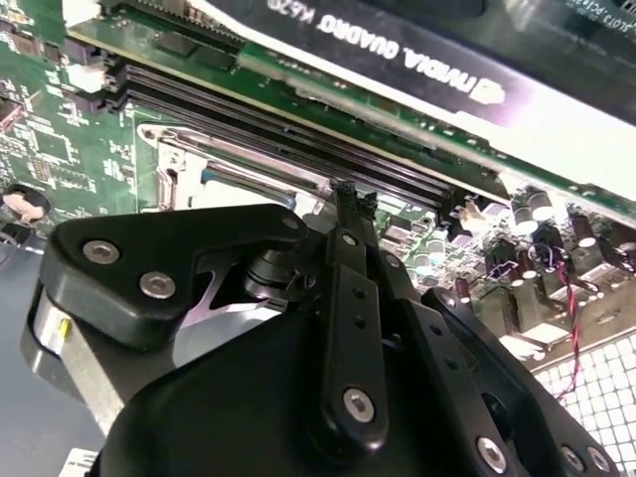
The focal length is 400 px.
Need to know the nearer one: the graphics card at [397, 60] or the spot at [156, 16]. Answer in a sentence.
The graphics card at [397, 60] is in front.

Measure how far the graphics card at [397, 60] and the spot at [36, 221] are from each other. I need it in cm. No need to be exact. Tell me briefly.
24 cm or so.

Could you tell me how far apart the spot at [266, 194] and the spot at [156, 16] really are? I need it in cm. No need to be exact. Tell me briefly.
About 8 cm.

Need depth of the spot at [326, 419] from the camera. I need it in cm. No need to be exact. Answer in a sentence.
I'd say 6 cm.

Estimate the distance between the camera and the spot at [551, 144]. I need it in cm. No need to be exact. Tell me briefly.
Somewhere near 6 cm.

distance from camera to the spot at [36, 221]? I need it in cm. No need to be exact. Answer in a sentence.
I'd say 22 cm.

